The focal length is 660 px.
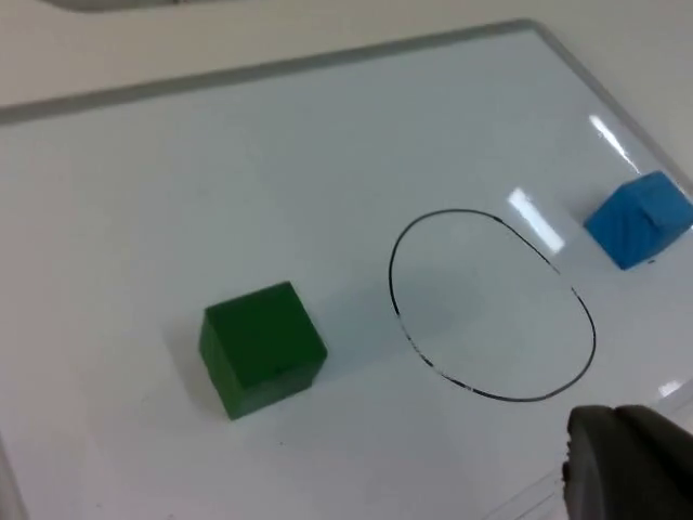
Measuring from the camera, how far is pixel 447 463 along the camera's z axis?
381 mm

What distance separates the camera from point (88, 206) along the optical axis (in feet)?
1.356

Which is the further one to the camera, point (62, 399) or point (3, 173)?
point (3, 173)

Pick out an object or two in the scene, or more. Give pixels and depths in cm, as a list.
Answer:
- blue cube (640, 220): 48.5 cm
- green cube (262, 349): 33.3 cm

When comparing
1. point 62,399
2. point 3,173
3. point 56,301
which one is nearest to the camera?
point 62,399

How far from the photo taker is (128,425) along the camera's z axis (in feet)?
1.131

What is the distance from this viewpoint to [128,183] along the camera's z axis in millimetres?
431

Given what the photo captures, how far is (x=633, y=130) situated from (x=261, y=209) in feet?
1.230

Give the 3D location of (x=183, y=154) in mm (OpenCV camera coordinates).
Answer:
(-115, -81, 457)

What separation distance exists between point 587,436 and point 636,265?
449 mm

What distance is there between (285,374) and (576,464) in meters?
0.231

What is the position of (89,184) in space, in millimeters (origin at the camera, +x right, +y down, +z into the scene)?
(-165, -55, 423)

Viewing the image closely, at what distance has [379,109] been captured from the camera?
0.539 metres

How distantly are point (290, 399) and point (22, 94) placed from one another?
0.279 meters

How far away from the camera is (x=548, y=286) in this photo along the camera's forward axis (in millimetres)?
479

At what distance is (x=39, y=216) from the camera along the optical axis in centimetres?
40.0

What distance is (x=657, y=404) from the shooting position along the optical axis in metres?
0.446

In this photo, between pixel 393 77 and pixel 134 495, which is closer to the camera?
pixel 134 495
